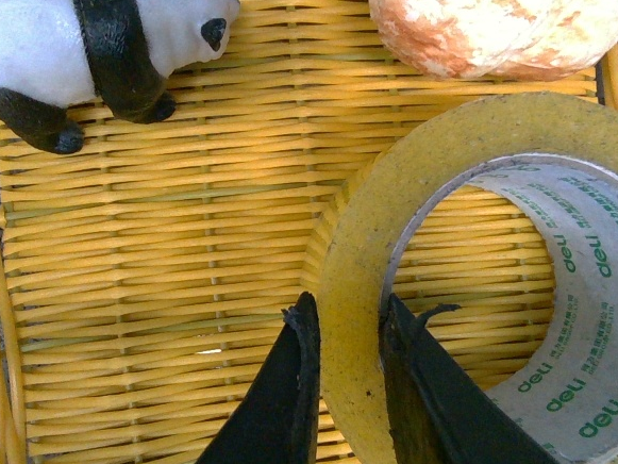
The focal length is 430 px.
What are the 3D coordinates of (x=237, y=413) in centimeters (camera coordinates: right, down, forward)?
(-1.1, 2.7, 6.4)

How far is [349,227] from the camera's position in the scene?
0.099 meters

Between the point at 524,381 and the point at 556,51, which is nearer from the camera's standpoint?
the point at 556,51

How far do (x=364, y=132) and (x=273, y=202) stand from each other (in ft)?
0.134

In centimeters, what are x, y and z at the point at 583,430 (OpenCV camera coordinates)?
(7.4, 5.4, 11.4)

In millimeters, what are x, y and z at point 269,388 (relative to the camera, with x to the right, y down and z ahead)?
(-6, 25, 68)

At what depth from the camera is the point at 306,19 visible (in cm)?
14.9

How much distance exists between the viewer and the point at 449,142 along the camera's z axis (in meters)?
0.102

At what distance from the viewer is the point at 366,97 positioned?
152 mm

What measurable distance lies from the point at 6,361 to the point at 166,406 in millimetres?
53

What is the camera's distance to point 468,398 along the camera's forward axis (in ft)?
0.219

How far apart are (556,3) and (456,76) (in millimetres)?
29

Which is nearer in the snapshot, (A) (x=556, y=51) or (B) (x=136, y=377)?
(A) (x=556, y=51)

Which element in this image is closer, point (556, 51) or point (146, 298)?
point (556, 51)

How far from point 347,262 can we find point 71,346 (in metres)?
0.102

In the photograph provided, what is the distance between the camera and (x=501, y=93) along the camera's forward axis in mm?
154

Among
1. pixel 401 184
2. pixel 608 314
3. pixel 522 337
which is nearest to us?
pixel 401 184

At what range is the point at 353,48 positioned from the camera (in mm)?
153

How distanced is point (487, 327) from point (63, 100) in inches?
6.03

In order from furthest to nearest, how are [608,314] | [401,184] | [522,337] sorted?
[522,337] > [608,314] > [401,184]

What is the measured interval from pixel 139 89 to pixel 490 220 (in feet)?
0.404

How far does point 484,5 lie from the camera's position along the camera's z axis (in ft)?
0.349

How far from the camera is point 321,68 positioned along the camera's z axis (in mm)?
150
